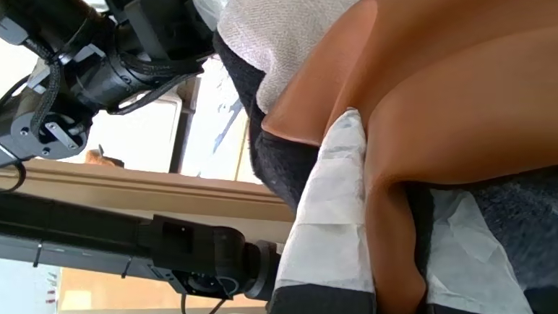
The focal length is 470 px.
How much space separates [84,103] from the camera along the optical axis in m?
0.424

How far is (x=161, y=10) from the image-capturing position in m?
0.354

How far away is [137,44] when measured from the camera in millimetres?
373

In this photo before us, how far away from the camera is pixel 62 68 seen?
0.411m

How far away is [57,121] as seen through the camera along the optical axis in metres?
0.416

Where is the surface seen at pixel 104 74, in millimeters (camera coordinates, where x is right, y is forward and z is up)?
(-141, 401, 68)

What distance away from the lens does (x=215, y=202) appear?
5.205ft

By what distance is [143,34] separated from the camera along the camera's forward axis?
0.361 meters

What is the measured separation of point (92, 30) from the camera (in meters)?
0.399

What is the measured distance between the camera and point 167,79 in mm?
386

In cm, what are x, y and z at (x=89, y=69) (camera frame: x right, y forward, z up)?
(-15.5, 40.7, 7.3)

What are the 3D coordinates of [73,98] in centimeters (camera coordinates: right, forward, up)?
(-17.4, 42.1, 5.0)
